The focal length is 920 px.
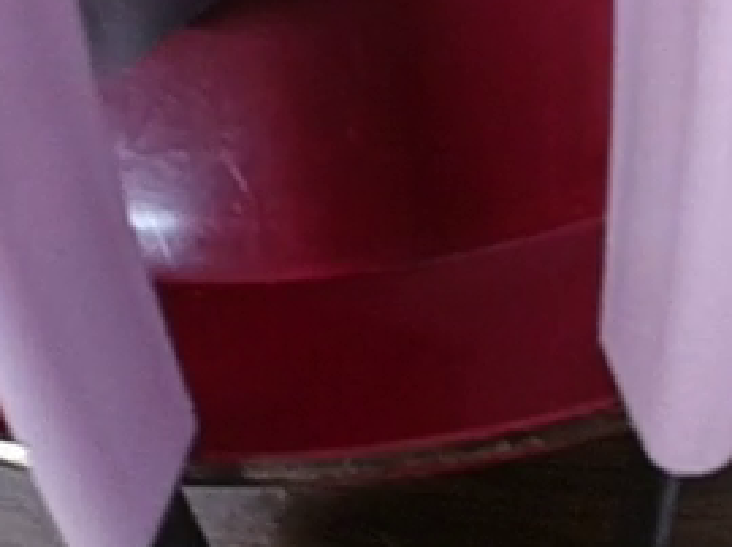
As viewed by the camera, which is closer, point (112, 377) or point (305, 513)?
point (112, 377)

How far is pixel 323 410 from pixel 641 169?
34mm

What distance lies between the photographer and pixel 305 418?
0.253 feet

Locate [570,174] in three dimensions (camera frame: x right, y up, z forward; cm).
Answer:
(2.0, 1.0, 8.8)

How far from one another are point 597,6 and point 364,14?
0.89 inches

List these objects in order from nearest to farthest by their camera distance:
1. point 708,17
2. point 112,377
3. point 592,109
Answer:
point 708,17 → point 112,377 → point 592,109

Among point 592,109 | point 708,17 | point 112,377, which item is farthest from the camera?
point 592,109

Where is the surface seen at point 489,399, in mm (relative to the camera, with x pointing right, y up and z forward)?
(10, -10, 74)

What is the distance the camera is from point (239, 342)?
0.09 meters

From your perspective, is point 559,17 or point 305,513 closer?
point 559,17

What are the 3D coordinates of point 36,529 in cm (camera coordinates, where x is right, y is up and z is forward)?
(-4.3, -3.4, 11.2)

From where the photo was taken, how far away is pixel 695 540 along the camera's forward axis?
10.3cm

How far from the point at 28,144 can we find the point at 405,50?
41 mm

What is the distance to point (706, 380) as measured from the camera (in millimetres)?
56

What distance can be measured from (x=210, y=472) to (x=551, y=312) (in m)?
0.03

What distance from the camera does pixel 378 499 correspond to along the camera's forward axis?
0.10 m

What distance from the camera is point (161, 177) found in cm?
9.3

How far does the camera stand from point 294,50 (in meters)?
0.09

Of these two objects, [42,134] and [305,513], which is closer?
[42,134]

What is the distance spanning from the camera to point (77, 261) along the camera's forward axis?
6.3 cm

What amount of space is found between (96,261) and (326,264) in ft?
0.10

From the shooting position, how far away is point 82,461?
2.41 inches
